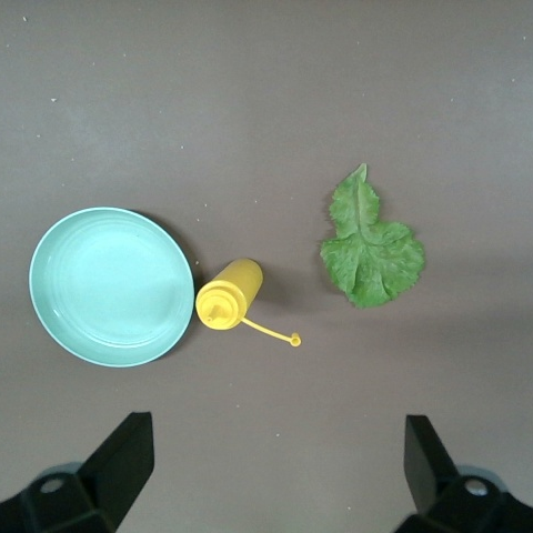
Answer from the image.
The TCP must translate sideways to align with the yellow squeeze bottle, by 7 centimetres left.
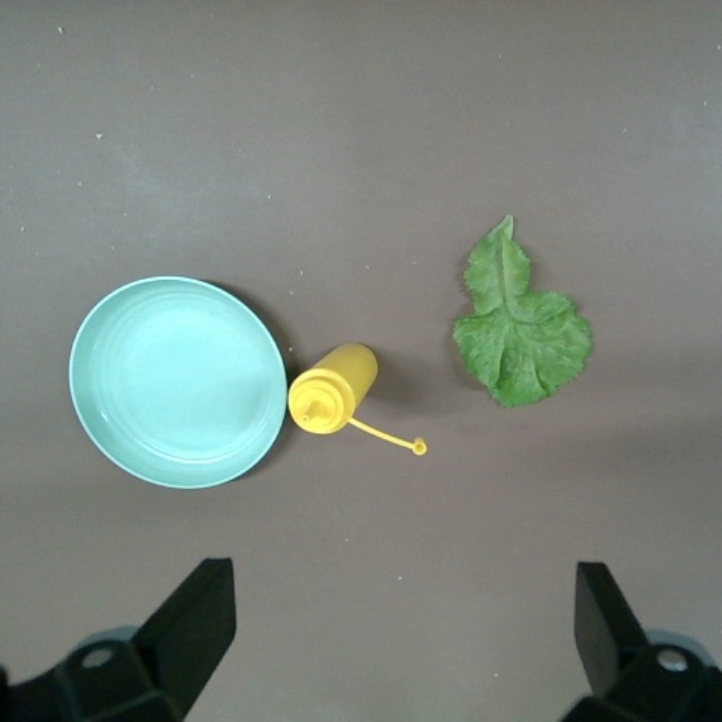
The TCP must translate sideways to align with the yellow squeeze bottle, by 7 centimetres left.
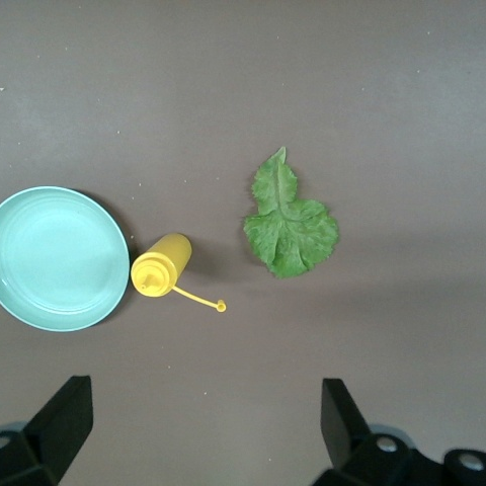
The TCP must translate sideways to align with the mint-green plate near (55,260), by 24 centimetres left.
